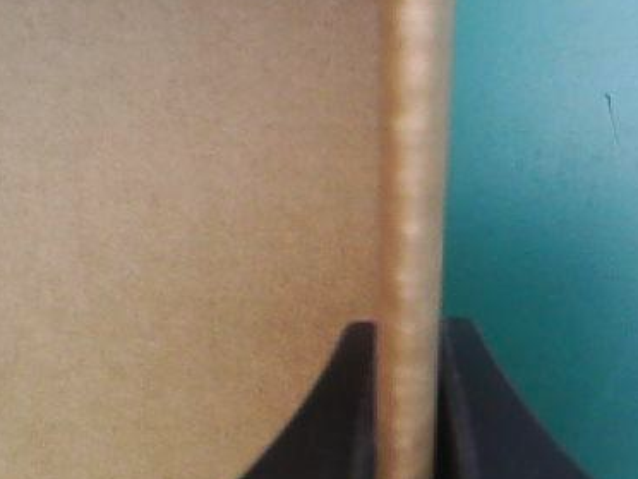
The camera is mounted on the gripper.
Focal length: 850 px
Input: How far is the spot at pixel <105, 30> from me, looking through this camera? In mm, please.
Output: ~173 millimetres.
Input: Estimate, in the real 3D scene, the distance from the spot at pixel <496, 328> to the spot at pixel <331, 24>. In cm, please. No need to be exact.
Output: ~19 centimetres.
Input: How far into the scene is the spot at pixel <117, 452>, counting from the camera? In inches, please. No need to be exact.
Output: ~8 inches.
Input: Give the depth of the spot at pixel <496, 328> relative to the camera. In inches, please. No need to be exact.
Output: ~13 inches.
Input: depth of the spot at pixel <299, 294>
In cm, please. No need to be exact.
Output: ~18 centimetres.
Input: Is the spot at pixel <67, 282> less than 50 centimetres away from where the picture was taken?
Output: Yes.
